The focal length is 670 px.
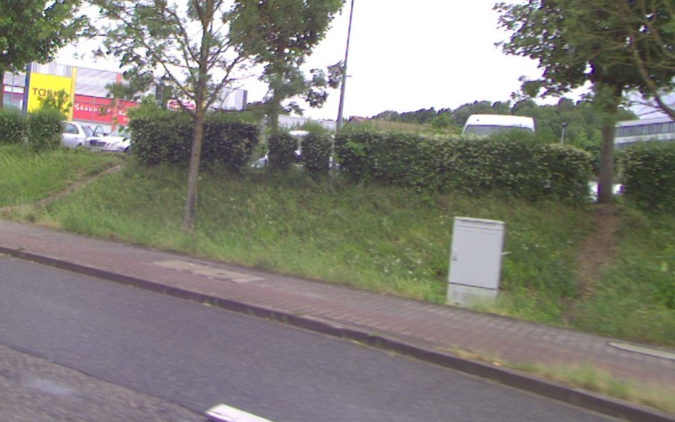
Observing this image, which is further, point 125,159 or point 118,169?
point 125,159

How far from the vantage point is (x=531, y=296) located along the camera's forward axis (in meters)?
12.3

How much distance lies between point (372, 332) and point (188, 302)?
96.3 inches

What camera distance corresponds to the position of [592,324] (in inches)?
419

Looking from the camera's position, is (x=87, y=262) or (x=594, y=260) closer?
(x=87, y=262)

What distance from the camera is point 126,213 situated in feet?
51.8

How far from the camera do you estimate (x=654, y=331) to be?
10.3 meters

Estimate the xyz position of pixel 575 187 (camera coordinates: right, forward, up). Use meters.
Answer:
(4.77, 14.93, 0.47)

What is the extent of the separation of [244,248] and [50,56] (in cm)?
1448

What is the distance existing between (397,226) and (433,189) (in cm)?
146

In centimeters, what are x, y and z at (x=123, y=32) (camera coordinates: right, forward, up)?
(-401, 1217, 325)

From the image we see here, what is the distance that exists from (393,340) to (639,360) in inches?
126

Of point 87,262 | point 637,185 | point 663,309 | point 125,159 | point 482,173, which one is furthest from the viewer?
point 125,159

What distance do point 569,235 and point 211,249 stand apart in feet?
23.2

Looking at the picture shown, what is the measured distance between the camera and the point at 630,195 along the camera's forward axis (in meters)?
14.5

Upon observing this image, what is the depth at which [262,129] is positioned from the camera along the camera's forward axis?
1793 cm

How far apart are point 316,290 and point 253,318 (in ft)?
7.80

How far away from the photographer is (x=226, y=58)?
54.7 ft

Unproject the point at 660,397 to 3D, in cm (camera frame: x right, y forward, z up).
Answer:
(278, 658, -158)

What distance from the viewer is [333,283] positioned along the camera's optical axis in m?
11.7

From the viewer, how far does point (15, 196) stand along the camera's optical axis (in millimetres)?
17550

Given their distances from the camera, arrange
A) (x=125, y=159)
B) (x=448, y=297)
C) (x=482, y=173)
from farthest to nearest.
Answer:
(x=125, y=159) > (x=482, y=173) > (x=448, y=297)

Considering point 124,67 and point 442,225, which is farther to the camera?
point 442,225
